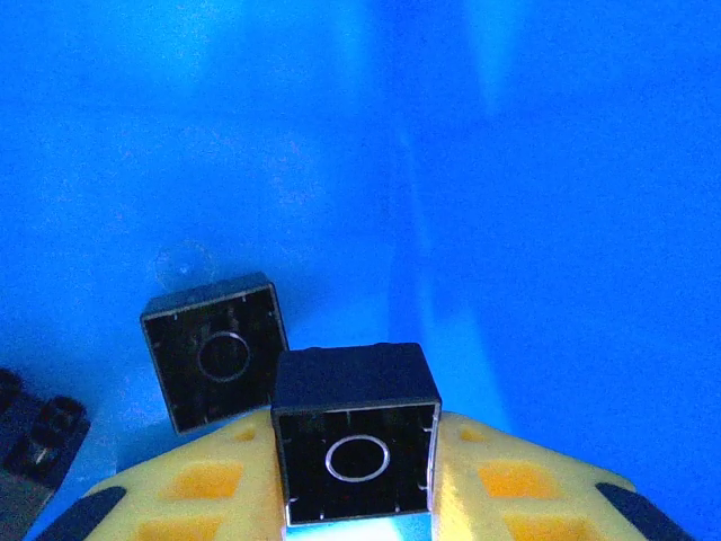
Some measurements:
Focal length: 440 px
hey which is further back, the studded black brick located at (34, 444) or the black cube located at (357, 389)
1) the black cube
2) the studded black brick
2
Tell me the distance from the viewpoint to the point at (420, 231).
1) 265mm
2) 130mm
2
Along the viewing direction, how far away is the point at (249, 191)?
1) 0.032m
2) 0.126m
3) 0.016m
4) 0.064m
2
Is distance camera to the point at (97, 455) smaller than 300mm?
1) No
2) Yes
2
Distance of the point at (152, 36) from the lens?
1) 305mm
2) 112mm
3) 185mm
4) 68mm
2
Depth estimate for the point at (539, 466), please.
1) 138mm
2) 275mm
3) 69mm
3
